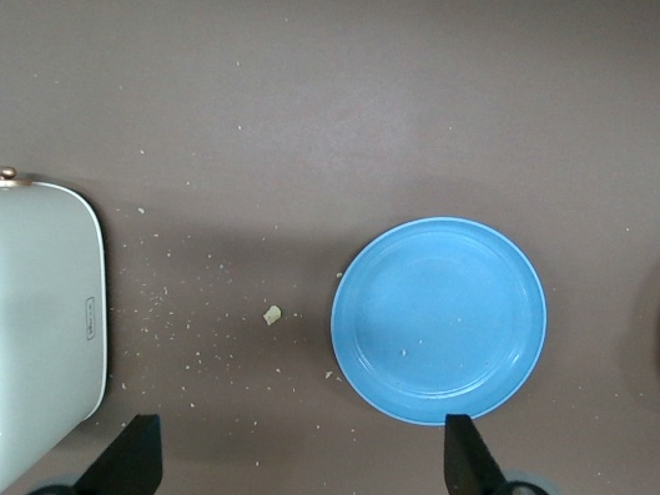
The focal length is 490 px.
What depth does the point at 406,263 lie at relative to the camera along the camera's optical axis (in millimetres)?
452

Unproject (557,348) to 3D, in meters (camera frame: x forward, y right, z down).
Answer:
(0.471, 0.223, 0.099)

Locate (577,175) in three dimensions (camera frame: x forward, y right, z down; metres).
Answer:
(0.447, 0.231, -0.068)

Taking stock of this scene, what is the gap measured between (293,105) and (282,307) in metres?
0.190

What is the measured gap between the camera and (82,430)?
1.596 feet

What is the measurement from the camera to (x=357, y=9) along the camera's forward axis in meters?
0.427

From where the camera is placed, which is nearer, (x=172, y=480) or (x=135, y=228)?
(x=135, y=228)

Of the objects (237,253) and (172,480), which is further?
(172,480)

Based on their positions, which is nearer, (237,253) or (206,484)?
(237,253)

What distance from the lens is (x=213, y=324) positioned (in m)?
0.470

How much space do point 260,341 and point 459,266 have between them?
204 mm

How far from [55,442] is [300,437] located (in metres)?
0.217

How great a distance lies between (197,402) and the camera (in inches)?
18.95

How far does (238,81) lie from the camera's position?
17.18 inches

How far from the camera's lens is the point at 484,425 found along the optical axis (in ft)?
1.587

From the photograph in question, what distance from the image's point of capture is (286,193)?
0.451m

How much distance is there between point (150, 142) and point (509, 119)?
0.331 metres

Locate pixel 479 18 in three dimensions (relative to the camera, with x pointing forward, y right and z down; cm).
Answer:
(42.7, 13.4, -20.6)

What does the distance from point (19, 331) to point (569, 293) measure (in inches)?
18.26

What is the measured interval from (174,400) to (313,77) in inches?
13.37

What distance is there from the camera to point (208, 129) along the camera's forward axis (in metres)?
0.443
